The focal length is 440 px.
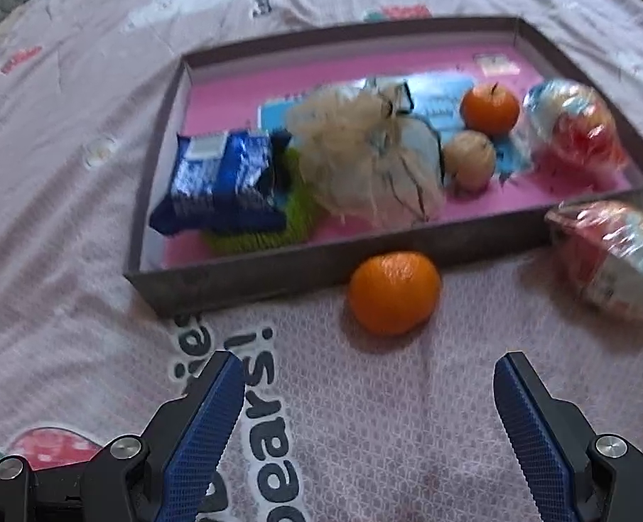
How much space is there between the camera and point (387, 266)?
18.1 cm

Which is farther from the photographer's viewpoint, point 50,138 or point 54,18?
point 54,18

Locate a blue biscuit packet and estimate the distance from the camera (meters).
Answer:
(221, 183), 0.204 meters

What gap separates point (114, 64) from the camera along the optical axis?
381 millimetres

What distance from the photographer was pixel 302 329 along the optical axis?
20.3 centimetres

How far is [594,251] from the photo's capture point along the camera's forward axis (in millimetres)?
161

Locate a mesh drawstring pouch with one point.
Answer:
(370,162)

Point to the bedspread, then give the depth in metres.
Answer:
[25, 254], 0.248 metres

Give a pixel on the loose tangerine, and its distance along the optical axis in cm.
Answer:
(395,292), 17.8 cm

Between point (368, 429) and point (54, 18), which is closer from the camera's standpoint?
point (368, 429)

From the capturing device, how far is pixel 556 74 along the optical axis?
28.8 centimetres

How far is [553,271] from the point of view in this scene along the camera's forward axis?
197 millimetres

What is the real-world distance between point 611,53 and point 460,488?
41.2cm

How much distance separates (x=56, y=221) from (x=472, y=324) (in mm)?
266

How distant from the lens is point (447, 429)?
16.3 centimetres

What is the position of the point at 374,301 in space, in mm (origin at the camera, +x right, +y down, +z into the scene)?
(22, 17, 180)

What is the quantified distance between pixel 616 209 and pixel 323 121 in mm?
147

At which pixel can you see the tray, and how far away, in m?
[253,268], 0.197 m

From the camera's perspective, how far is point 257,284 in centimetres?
20.7

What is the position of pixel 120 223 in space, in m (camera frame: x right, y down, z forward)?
(-0.128, -0.023, 0.258)

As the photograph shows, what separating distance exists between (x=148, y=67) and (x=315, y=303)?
0.304m

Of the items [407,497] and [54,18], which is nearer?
[407,497]
